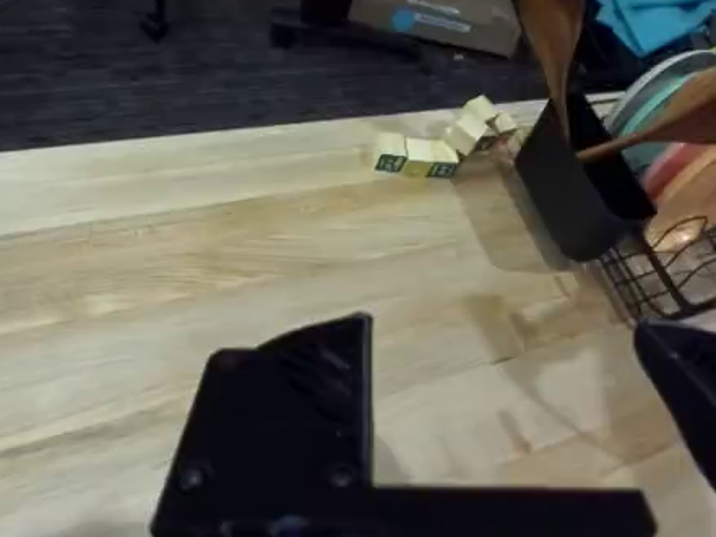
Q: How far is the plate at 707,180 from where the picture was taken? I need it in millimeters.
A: 631 mm or so.
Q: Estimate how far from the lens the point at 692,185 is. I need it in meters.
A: About 0.628 m from the camera.
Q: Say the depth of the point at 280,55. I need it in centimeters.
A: Maybe 190.1 cm.
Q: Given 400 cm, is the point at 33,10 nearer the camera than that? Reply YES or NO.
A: YES
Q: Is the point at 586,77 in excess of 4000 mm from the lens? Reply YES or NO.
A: NO
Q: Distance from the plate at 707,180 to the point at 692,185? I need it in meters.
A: About 0.019 m.
